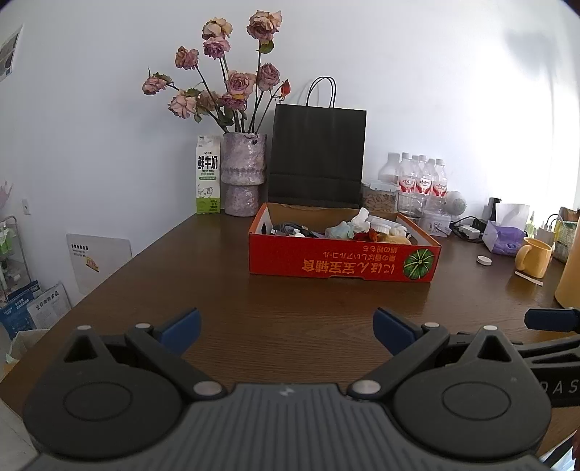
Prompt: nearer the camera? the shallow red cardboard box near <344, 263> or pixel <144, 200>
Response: the shallow red cardboard box near <344, 263>

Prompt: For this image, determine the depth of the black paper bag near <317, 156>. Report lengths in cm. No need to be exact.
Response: about 71 centimeters

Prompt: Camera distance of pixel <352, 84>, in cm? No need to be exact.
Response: about 72 centimeters

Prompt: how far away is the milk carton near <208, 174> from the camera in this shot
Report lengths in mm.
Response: about 754 millimeters

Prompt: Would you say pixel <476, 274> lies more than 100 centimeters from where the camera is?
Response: nope

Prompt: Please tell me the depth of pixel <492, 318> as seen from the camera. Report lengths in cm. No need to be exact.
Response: about 33 centimeters

